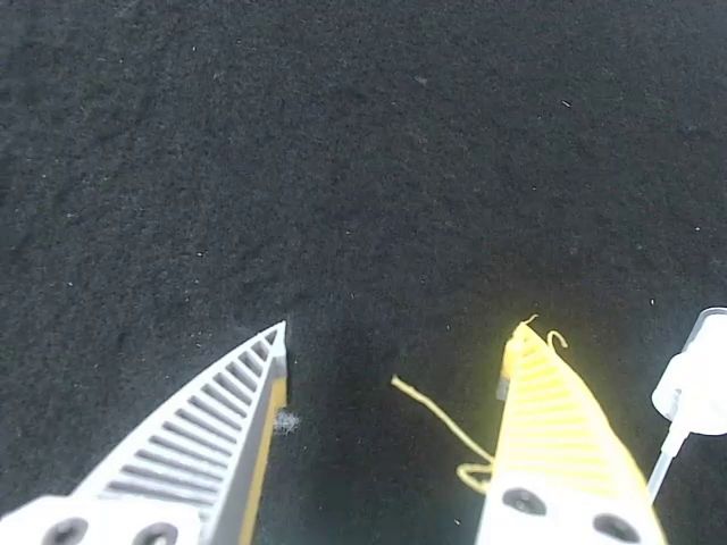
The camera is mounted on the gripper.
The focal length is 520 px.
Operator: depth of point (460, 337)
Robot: 7.1 in from the camera.
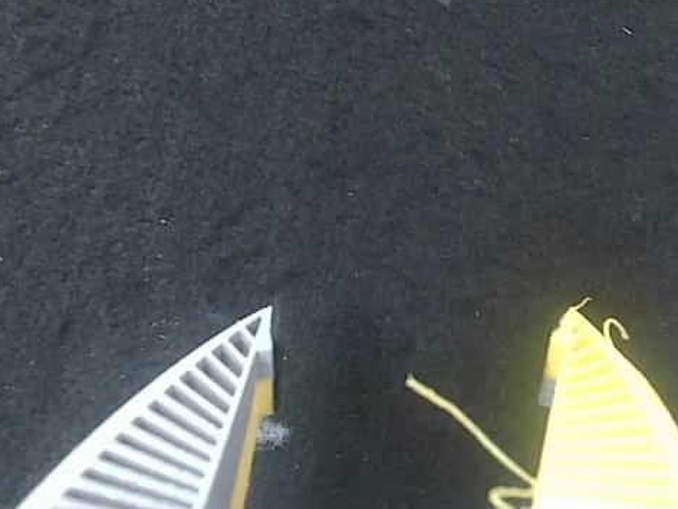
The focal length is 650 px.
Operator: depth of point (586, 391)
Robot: 4.4 in from the camera.
